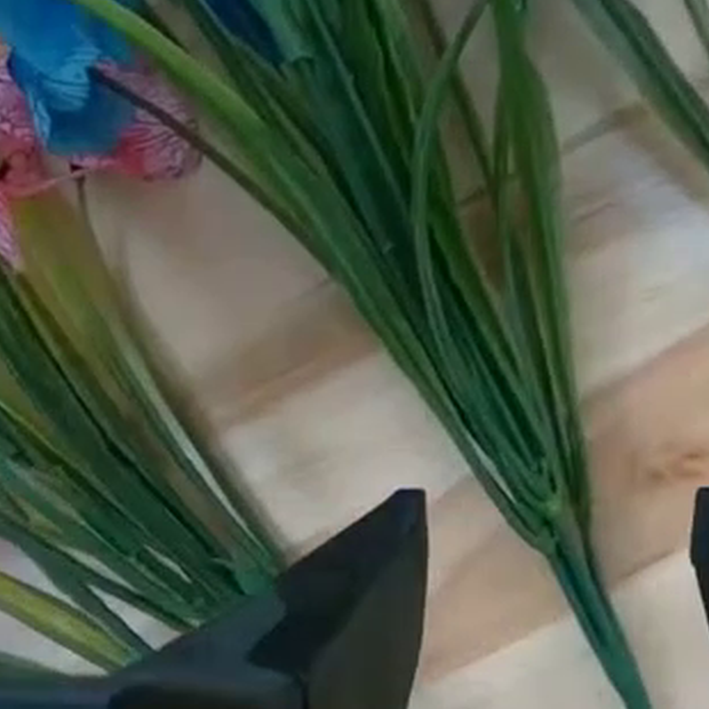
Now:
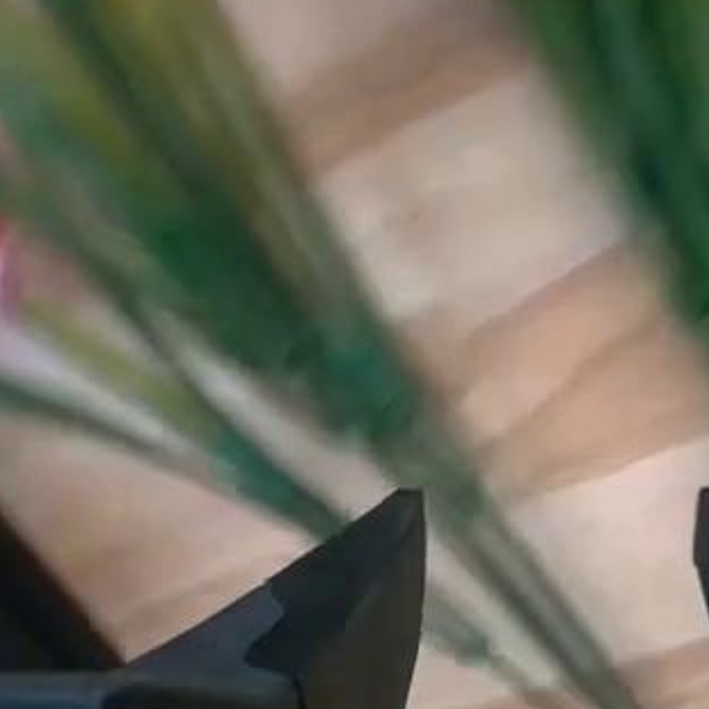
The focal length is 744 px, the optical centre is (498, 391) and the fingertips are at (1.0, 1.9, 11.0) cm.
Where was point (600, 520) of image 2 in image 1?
[477, 700]
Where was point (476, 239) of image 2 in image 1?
[350, 478]
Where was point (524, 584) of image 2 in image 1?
out of view
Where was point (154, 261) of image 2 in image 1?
[71, 514]
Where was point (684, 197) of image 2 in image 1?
[506, 452]
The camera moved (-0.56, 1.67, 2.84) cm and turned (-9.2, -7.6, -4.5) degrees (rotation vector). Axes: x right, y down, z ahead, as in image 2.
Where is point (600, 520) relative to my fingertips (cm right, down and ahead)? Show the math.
In image 1: (477, 700)
Lens distortion: small
With the camera's turn undone = (477, 700) rotated by (9.2, 7.6, 4.5) degrees = (556, 570)
Parallax in y = 570 - 520 = 50 px
Pixels from centre = 570 - 391 = 179 px
Depth = (focal length × move down - pixels from centre × move ahead) / parallax = (744 × 1.67 - 179 × 2.84) / 50 = (1242.48 - 508.36) / 50 = 734.12 / 50 = 14.7 cm
Right of the camera = (x - centre x) × depth / focal length = (600 - 498) × 14.7 / 744 = 2.0 cm
Down from the camera = (y - centre y) × depth / focal length = (520 - 391) × 14.7 / 744 = 2.5 cm
Offset = (right, down, depth) - fingertips = (2.0, 2.5, 14.7) - (1.0, 1.9, 11.0) = (1.0, 0.6, 3.7) cm
Would closing now pinch that exact spot? no
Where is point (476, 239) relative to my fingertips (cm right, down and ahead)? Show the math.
In image 1: (350, 478)
Lens distortion: small
With the camera's turn undone = (350, 478) rotated by (9.2, 7.6, 4.5) degrees = (450, 350)
Parallax in y = 350 - 239 = 111 px
Pixels from centre = 350 - 391 = -41 px
Depth = (focal length × move down - pixels from centre × move ahead) / parallax = (744 × 1.67 - (-41) × 2.84) / 111 = (1242.48 - (-116.44)) / 111 = 1358.92 / 111 = 12.2 cm
Right of the camera = (x - centre x) × depth / focal length = (476 - 498) × 12.2 / 744 = -0.4 cm
Down from the camera = (y - centre y) × depth / focal length = (239 - 391) × 12.2 / 744 = -2.5 cm
Offset = (right, down, depth) - fingertips = (-0.4, -2.5, 12.2) - (1.0, 1.9, 11.0) = (-1.4, -4.4, 1.2) cm
Would closing now pinch that exact spot? no
